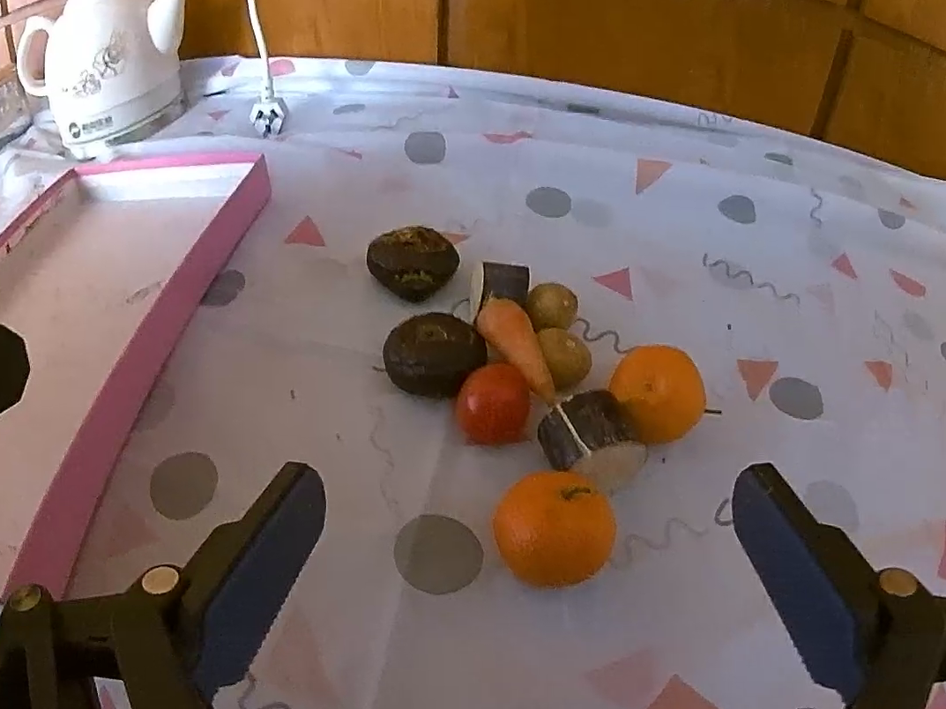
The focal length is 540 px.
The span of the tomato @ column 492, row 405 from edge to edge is 0.028 m.
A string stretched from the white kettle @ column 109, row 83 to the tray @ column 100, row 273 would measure 0.247 m.
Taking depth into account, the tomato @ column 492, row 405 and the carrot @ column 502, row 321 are 0.041 m apart.
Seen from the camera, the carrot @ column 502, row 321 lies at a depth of 0.228 m.
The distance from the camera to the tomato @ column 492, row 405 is 0.202 m.
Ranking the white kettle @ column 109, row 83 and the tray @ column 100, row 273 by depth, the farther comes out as the white kettle.
